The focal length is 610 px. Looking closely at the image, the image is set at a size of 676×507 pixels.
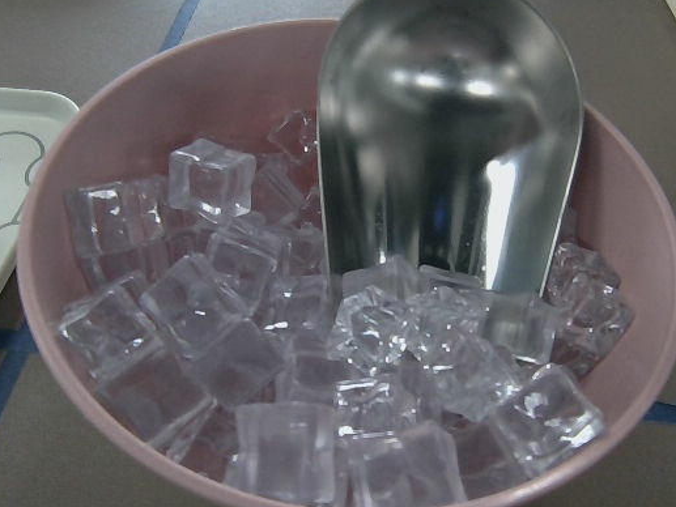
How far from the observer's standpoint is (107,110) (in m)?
0.228

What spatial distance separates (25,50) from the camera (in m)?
0.399

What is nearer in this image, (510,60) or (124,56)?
(510,60)

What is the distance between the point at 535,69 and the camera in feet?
0.704

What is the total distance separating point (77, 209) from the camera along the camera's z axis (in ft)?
0.689

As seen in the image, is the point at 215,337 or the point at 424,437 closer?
the point at 424,437

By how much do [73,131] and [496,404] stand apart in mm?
168

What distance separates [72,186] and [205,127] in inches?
2.57

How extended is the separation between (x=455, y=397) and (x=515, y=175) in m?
0.085

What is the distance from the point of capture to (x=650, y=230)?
203 mm

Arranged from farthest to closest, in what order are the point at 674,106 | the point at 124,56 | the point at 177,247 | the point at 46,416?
the point at 124,56 > the point at 674,106 > the point at 46,416 > the point at 177,247

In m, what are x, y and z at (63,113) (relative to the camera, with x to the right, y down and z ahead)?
(-0.154, -0.079, 0.350)

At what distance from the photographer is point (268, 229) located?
0.804 ft

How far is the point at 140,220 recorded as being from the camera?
0.718 ft

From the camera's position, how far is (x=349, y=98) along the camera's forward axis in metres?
0.220

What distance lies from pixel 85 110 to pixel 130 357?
9.4 cm

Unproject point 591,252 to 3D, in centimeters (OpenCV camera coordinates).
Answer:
(9.4, 0.0, 22.3)

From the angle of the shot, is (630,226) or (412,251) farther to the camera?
(412,251)

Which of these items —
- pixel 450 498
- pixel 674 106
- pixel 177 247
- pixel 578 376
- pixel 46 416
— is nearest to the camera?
pixel 450 498

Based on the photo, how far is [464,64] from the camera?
21.4 centimetres

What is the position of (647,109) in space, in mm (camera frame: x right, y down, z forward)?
(191, -89, 369)

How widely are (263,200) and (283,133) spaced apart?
31 millimetres

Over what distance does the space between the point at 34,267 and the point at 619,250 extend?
0.192 meters
